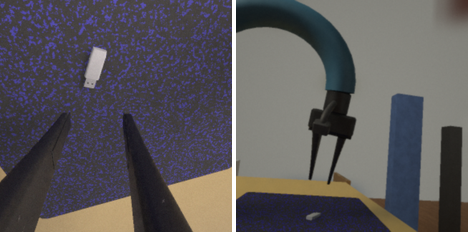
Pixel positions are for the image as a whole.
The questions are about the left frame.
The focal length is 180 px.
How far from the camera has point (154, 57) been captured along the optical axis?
202 millimetres

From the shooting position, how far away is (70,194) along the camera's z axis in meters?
0.340

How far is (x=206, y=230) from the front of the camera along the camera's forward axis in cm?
54.4

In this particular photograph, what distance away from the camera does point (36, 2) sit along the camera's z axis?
0.479 feet

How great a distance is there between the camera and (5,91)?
0.198 metres

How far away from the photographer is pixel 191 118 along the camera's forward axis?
0.904 ft

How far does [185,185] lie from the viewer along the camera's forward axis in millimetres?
389

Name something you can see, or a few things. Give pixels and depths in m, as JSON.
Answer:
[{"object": "USB stick", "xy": [94, 67], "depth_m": 0.189}]
